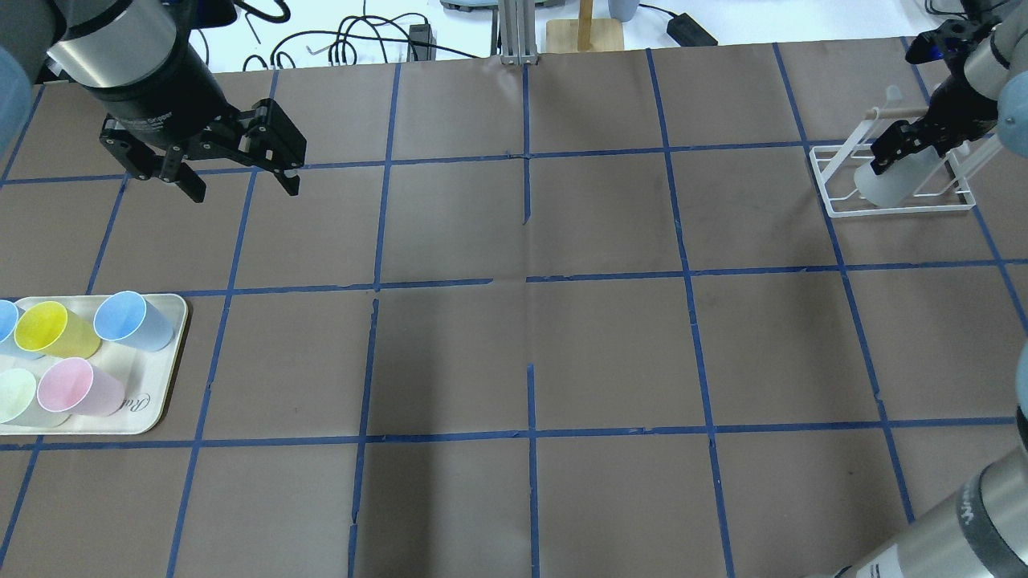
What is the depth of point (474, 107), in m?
1.036
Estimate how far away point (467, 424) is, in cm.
79.6
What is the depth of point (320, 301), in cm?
89.7
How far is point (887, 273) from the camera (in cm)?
85.8
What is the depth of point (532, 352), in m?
0.835
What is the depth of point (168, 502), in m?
0.772
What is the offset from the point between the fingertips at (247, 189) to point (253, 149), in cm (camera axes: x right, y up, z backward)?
3.6, 2.2, 6.5
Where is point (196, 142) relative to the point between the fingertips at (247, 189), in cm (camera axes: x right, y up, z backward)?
-0.1, 2.3, 8.5
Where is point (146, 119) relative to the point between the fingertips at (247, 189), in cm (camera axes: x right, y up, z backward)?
-0.2, 2.3, 14.5
